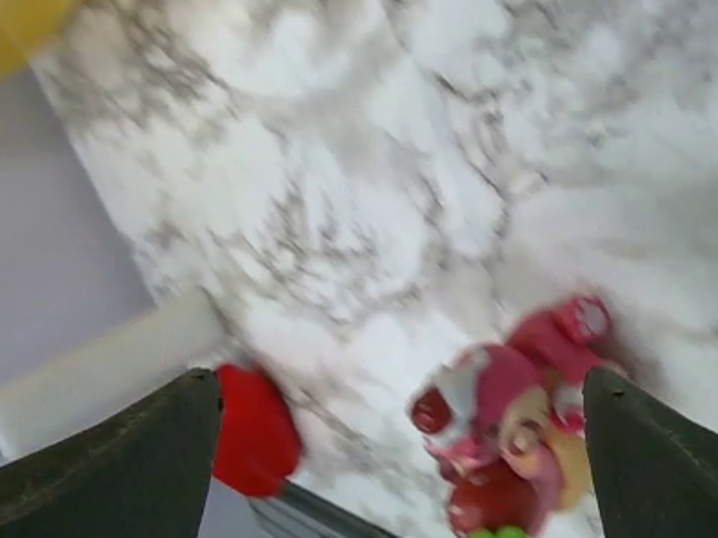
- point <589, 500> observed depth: 26.0 cm.
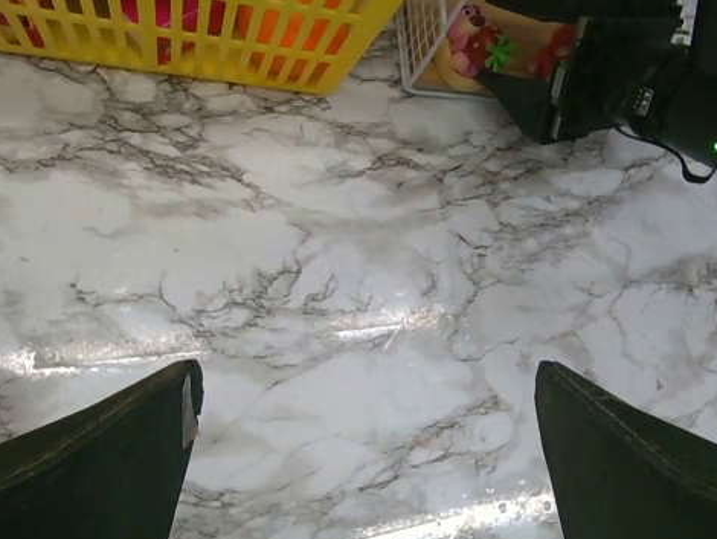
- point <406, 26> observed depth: 48.9 cm.
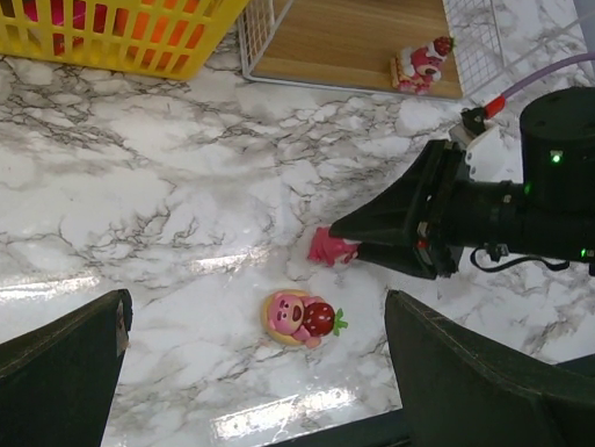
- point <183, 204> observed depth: 42.8 cm.
